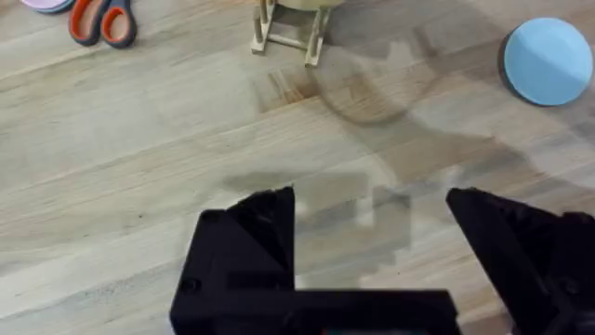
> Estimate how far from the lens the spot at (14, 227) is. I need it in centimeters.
40.4 centimeters
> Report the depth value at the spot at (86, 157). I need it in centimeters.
41.1 centimeters
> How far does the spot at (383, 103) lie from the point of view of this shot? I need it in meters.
0.427 meters
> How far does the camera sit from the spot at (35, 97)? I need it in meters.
0.415 meters
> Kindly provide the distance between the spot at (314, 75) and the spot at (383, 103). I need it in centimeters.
9.4 centimeters
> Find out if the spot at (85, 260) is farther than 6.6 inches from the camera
yes
